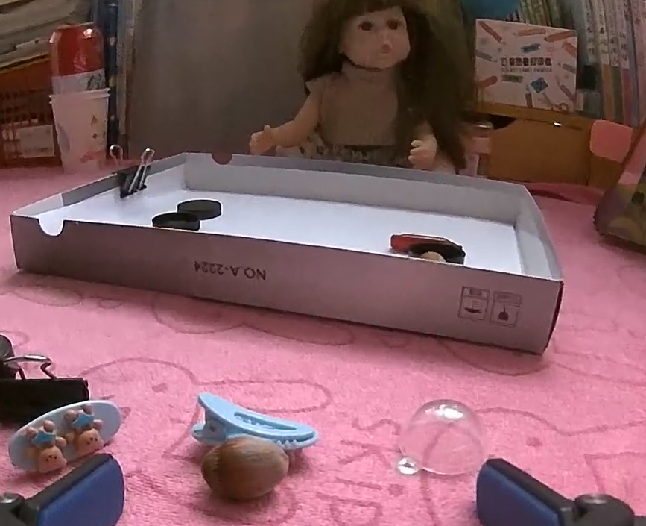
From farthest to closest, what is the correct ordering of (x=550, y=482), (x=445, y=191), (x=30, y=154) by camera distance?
(x=30, y=154)
(x=445, y=191)
(x=550, y=482)

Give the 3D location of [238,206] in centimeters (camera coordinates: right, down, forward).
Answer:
(-6.8, -4.7, 44.7)

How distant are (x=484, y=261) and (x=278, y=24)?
16.58 inches

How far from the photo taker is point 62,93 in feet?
1.93

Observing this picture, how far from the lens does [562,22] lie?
0.59 meters

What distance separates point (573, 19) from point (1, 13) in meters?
0.74

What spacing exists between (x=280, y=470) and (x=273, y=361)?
7.8 centimetres

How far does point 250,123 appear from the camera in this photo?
0.64 m

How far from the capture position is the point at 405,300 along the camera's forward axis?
0.805 feet

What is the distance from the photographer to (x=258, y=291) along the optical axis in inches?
10.35

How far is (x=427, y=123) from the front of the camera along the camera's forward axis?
0.53 m

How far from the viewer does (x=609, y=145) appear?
43.6cm

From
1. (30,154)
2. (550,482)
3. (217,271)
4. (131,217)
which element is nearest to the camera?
(550,482)

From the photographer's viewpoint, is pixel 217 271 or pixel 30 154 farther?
pixel 30 154

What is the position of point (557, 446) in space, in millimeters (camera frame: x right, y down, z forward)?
(83, 62, 175)

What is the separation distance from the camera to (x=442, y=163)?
0.53 m

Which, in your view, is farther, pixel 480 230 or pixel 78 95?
pixel 78 95

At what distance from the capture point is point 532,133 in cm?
57.8

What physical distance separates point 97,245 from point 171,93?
17.10 inches

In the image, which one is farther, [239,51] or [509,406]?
[239,51]

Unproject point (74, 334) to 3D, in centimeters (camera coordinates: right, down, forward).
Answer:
(-11.4, 3.1, 23.6)

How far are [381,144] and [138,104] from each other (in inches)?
12.84

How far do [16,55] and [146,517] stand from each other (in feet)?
2.31
